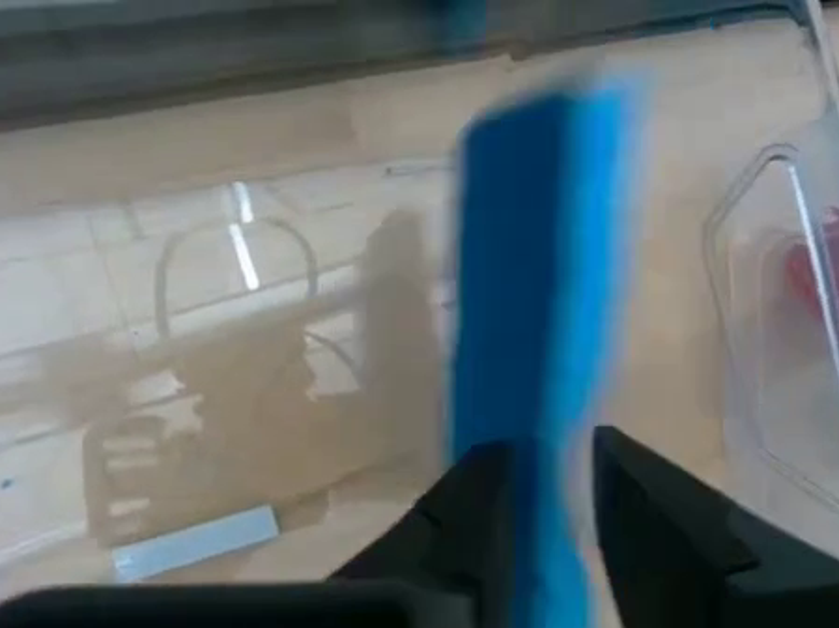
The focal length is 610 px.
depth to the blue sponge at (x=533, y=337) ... 9.8 centimeters
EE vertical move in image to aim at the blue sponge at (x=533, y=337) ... up
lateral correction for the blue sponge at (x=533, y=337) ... left by 0.3 centimeters
